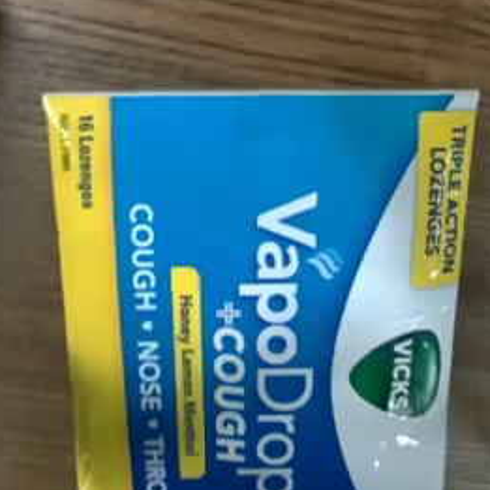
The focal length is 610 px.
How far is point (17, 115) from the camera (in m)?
0.139
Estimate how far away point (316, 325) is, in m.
0.120
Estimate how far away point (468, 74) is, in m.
0.141
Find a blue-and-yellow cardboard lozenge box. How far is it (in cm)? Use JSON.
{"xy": [261, 207], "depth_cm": 11.5}
